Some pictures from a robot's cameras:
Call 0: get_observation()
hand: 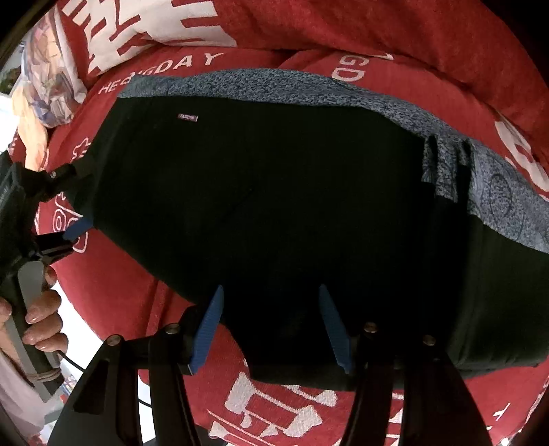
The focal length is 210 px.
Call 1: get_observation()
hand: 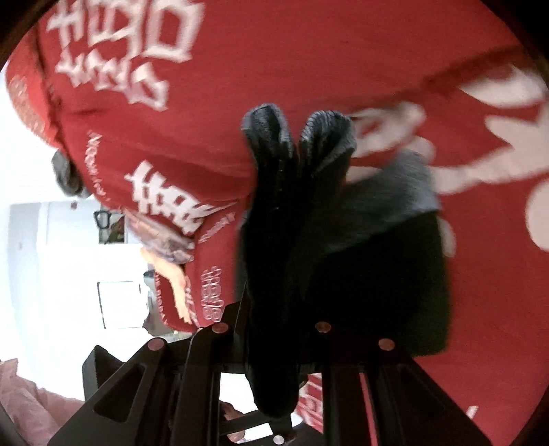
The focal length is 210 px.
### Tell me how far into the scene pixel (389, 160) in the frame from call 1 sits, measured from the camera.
Approximately 7.3 inches

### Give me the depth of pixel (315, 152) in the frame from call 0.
Approximately 5.3 inches

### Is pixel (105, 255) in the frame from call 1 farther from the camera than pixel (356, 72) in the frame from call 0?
Yep

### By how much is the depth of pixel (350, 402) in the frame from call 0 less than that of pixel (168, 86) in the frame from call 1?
3.5 inches

